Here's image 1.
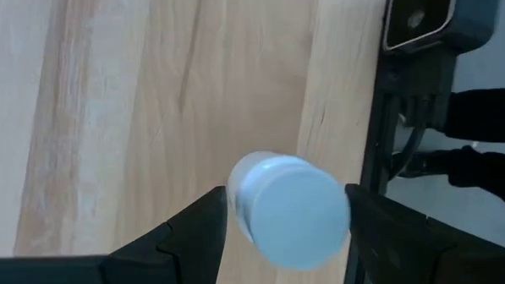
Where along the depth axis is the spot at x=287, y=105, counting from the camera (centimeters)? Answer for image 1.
16.4
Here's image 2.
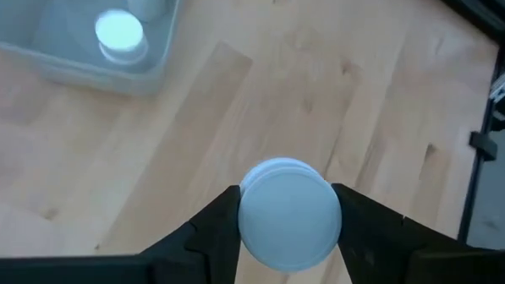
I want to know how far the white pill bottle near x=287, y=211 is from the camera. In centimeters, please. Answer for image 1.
9.0
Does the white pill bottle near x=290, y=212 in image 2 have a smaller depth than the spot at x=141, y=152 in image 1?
yes
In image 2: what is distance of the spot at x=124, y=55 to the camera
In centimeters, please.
23.1
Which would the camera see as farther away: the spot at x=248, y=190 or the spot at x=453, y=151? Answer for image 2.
spot at x=453, y=151
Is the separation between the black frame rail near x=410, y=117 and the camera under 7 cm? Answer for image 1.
no
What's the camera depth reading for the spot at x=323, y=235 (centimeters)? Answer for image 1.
9.1
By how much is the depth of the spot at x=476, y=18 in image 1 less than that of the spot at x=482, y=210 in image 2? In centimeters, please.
28.5
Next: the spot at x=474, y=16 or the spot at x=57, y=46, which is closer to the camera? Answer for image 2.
spot at x=57, y=46
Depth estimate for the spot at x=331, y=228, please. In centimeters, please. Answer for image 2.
9.0
